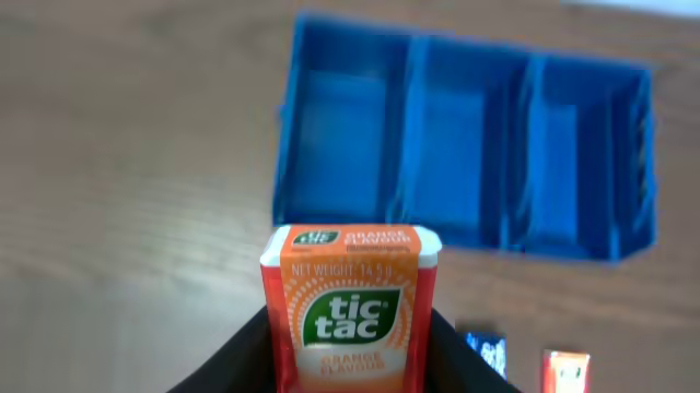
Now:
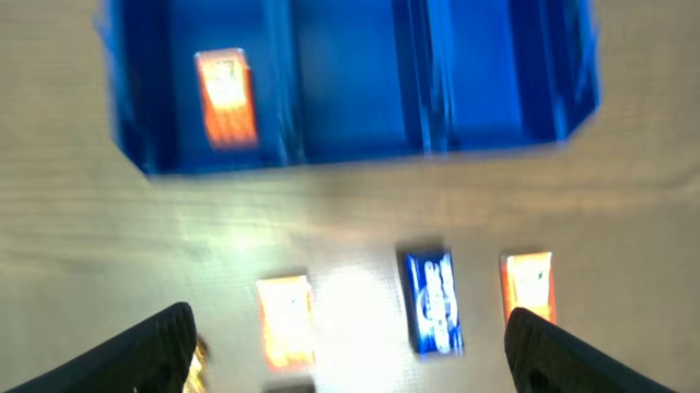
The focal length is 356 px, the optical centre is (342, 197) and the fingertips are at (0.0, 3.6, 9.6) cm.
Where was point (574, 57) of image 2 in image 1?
[635, 200]
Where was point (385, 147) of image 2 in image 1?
[461, 233]
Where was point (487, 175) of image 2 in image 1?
[541, 275]
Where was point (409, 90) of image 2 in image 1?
[489, 191]
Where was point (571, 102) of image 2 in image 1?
[627, 233]
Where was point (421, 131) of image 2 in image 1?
[499, 226]
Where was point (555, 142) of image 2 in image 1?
[608, 261]
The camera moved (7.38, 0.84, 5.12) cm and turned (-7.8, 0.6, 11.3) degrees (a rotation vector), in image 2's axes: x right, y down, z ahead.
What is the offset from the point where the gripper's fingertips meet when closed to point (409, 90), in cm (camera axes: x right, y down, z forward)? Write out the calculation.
Match in image 1: (489, 191)
Lens distortion: small
With the camera's turn undone = (489, 191) rotated by (7.8, -0.6, -11.3) degrees = (478, 114)
Shift in x = 478 − 409 = 69 px
Pixels from centre = 478 − 342 = 136 px
Depth = (focal length × move right − pixels from centre × move ahead) ÷ shift = (356 × 7.38 − 136 × 5.12) ÷ 69 = (2627.28 − 696.32) ÷ 69 = 1930.96 ÷ 69 = 28.0 cm
Right of the camera = (x − centre x) × depth ÷ focal length = (409 − 342) × 28.0 ÷ 356 = 5.3 cm
Down from the camera = (y − centre y) × depth ÷ focal length = (90 − 197) × 28.0 ÷ 356 = -8.4 cm
From the fingertips = (right, down, depth) − fingertips = (5.3, -8.4, 28.0) − (0.0, 3.6, 9.6) = (5.3, -12.0, 18.4) cm
Between the fingers? no
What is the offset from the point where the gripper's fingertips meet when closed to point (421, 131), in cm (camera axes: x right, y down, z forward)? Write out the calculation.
Match in image 1: (499, 226)
Lens distortion: small
With the camera's turn undone = (499, 226) rotated by (7.8, -0.6, -11.3) degrees = (493, 147)
Shift in x = 493 − 421 = 72 px
Pixels from centre = 493 − 342 = 151 px
Depth = (focal length × move right − pixels from centre × move ahead) ÷ shift = (356 × 7.38 − 151 × 5.12) ÷ 72 = (2627.28 − 773.12) ÷ 72 = 1854.16 ÷ 72 = 25.8 cm
Right of the camera = (x − centre x) × depth ÷ focal length = (421 − 342) × 25.8 ÷ 356 = 5.7 cm
Down from the camera = (y − centre y) × depth ÷ focal length = (131 − 197) × 25.8 ÷ 356 = -4.8 cm
From the fingertips = (right, down, depth) − fingertips = (5.7, -4.8, 25.8) − (0.0, 3.6, 9.6) = (5.7, -8.4, 16.2) cm
Between the fingers? no
